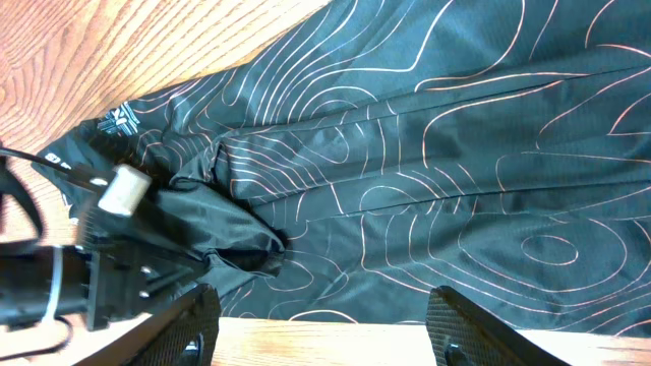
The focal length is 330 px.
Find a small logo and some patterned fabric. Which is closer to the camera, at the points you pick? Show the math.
Small logo: pixel (120, 122), depth ≈ 32.3 cm
Patterned fabric: pixel (423, 136), depth ≈ 20.0 cm
Compare the depths: 20.0 < 32.3
Answer: patterned fabric
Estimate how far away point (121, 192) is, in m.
0.281
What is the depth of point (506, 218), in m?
0.203
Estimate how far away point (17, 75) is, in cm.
39.2
